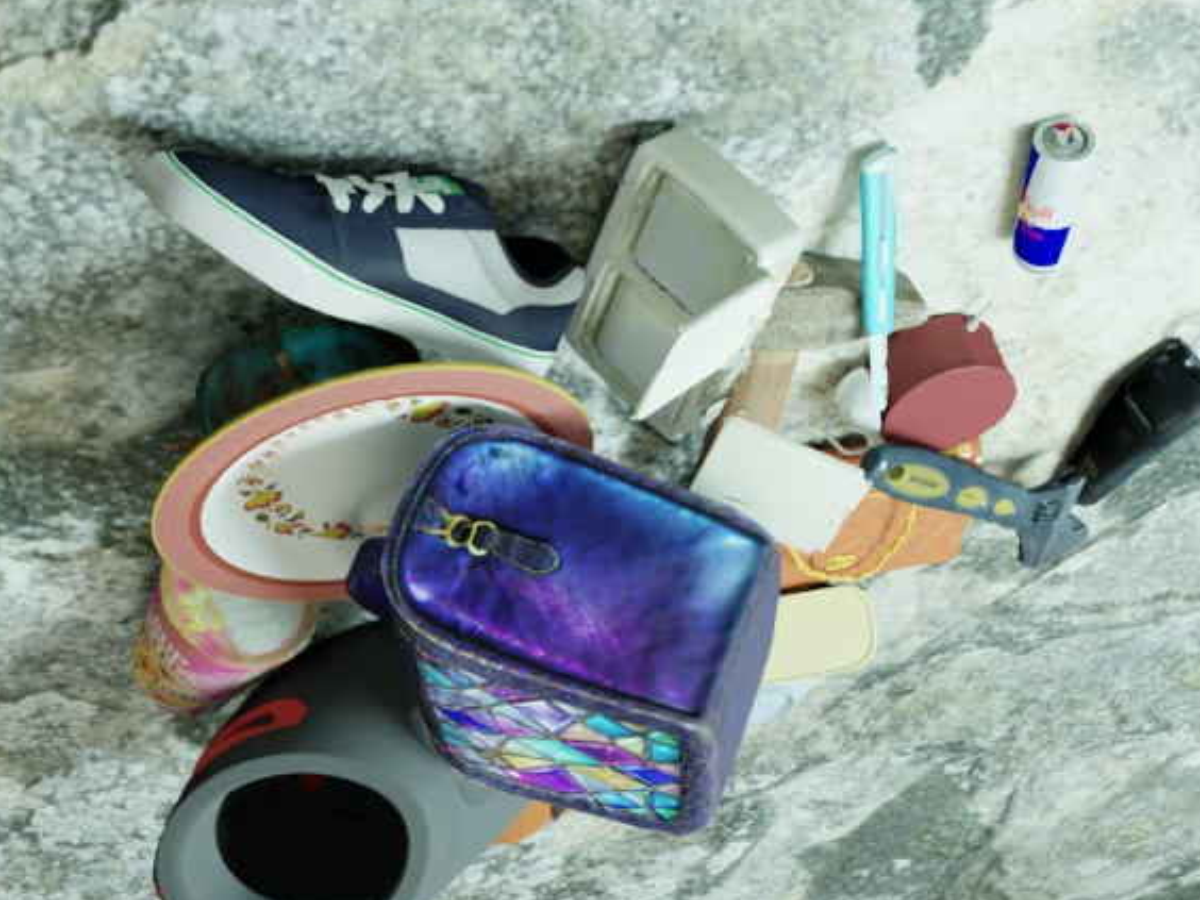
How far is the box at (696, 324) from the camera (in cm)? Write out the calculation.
Opposite edges: (612, 202), (868, 490)
Real size parallel to the image plane ≈ 18.7 cm
Size in the image = √((868 - 612)² + (490 - 202)²) = 385 px
Focal length ≈ 1950 px
Depth = focal length × real size / size in the image = 1950 × 18.7 / 385 = 94.7 cm
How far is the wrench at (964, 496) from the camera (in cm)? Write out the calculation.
Opposite edges: (874, 487), (1087, 527)
Real size parallel to the image plane ≈ 13.7 cm
Size in the image = √((1087 - 874)² + (527 - 487)²) = 217 px
Depth = focal length × real size / size in the image = 1950 × 13.7 / 217 = 123.1 cm
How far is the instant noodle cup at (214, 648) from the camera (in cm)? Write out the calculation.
Opposite edges: (152, 596), (311, 637)
Real size parallel to the image plane ≈ 9.9 cm
Size in the image = √((311 - 152)² + (637 - 596)²) = 164 px
Depth = focal length × real size / size in the image = 1950 × 9.9 / 164 = 117.7 cm
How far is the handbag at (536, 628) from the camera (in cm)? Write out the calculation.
Opposite edges: (357, 551), (755, 697)
Real size parallel to the image plane ≈ 22.1 cm
Size in the image = √((755 - 357)² + (697 - 551)²) = 424 px
Depth = focal length × real size / size in the image = 1950 × 22.1 / 424 = 101.6 cm
